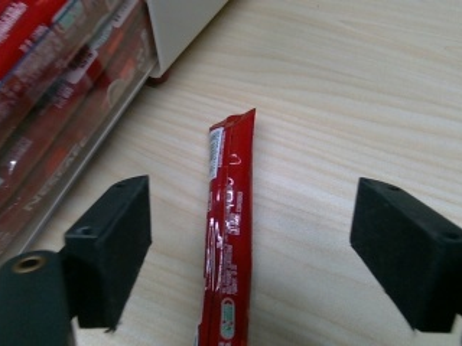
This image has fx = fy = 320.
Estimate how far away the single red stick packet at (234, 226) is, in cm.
13.8
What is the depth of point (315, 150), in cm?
16.9
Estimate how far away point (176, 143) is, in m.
0.170
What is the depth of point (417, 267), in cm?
7.1
